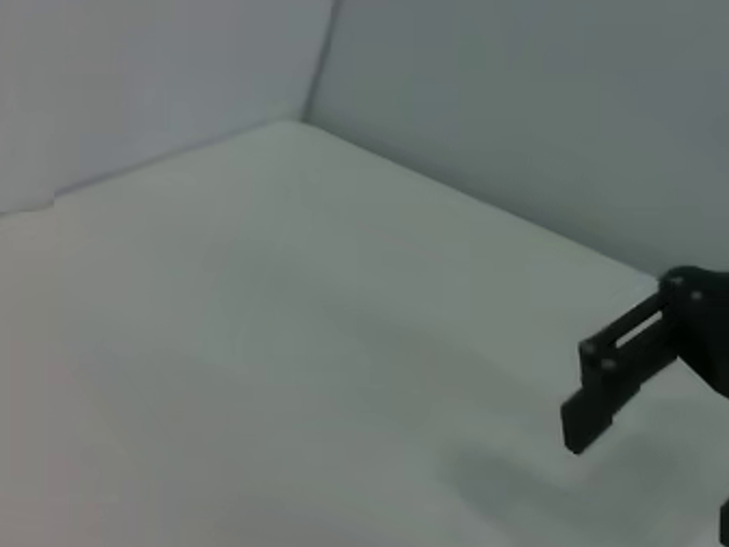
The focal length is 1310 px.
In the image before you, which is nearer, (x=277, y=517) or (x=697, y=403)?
(x=277, y=517)

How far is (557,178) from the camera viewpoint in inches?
37.98

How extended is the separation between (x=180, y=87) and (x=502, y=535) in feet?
1.23

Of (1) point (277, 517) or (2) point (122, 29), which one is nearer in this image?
(1) point (277, 517)

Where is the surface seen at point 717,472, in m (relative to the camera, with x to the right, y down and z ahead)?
(0.192, 0.108, 0.704)

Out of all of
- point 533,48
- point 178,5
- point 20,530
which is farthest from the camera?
point 533,48

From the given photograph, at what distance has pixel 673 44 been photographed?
0.90 m

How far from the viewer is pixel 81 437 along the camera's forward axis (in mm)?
559

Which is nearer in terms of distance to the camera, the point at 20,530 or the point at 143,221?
the point at 20,530

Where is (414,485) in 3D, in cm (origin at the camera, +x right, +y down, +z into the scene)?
(2.3, 9.7, 60.1)

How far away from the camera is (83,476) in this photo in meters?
0.54

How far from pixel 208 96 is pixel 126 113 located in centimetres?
9.4

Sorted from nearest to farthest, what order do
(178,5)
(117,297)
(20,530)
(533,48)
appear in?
(20,530) < (117,297) < (178,5) < (533,48)

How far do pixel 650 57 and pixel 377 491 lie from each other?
1.481 ft

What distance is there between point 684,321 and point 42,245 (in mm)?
381

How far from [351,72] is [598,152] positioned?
7.80 inches

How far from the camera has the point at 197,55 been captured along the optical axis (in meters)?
0.83

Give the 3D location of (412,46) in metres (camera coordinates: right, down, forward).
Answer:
(0.035, -0.168, 0.980)

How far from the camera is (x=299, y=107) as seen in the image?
100.2cm

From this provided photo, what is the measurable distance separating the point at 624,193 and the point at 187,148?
313 millimetres

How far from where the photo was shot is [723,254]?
3.056 feet

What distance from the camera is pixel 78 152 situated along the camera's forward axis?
0.75 meters

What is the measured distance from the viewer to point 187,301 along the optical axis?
0.69m
